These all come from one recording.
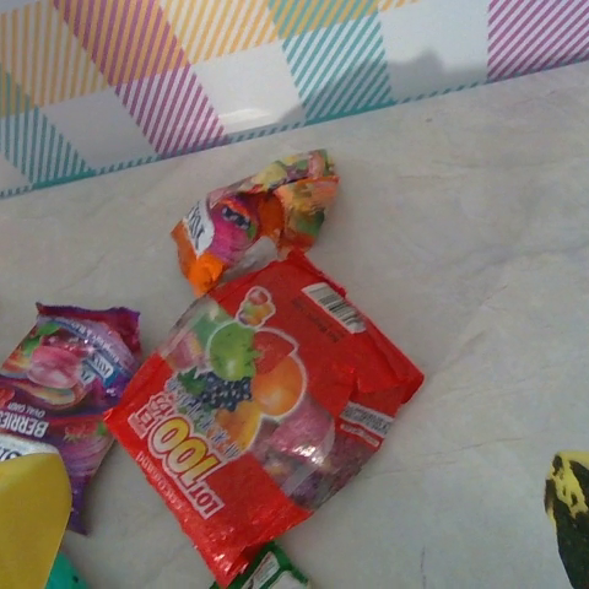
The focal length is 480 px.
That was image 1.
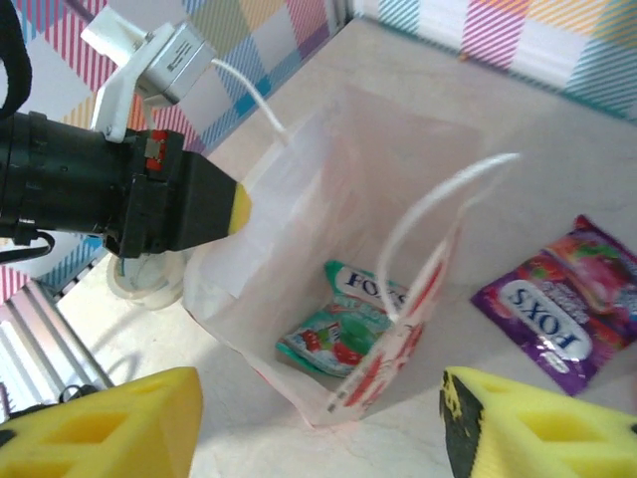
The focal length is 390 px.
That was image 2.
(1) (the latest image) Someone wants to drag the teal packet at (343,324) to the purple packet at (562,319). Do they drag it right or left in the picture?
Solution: right
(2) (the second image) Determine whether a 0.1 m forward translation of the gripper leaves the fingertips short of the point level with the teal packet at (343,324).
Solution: yes
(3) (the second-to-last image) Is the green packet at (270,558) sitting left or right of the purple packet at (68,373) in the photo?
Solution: right
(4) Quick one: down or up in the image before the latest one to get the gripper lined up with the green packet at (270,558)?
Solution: down
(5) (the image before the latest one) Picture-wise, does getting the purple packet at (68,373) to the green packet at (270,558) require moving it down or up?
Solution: down
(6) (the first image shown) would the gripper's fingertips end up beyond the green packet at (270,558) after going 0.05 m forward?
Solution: no
